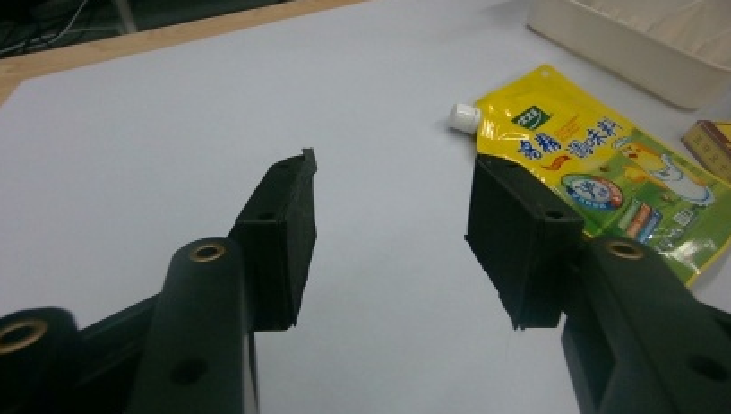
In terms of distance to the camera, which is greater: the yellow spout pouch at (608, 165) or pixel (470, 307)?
The yellow spout pouch at (608, 165).

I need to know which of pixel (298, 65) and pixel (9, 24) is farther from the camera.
Pixel (9, 24).

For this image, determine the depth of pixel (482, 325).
21.3 cm.

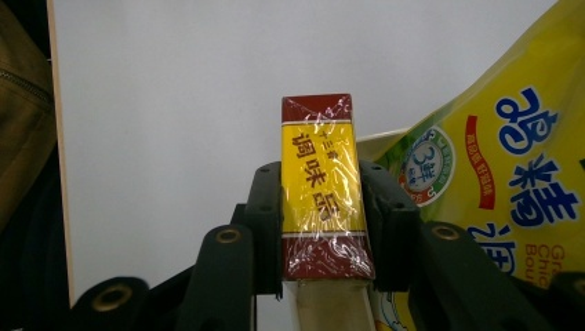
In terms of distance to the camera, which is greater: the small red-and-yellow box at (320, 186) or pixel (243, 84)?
Pixel (243, 84).

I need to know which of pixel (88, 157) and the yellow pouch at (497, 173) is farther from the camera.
Pixel (88, 157).

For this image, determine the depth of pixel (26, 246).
27.4 cm.

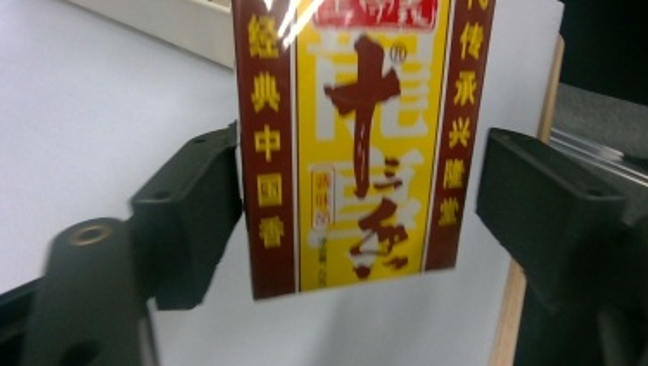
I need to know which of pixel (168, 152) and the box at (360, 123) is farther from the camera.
Pixel (168, 152).

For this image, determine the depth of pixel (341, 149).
8.0 cm.

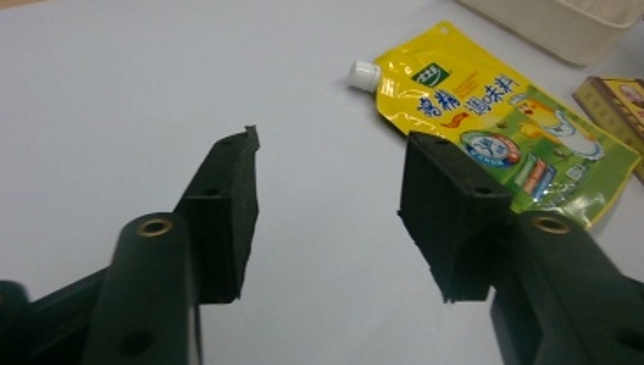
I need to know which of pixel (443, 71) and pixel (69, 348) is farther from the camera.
Pixel (443, 71).

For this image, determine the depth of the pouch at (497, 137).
28.2 cm.

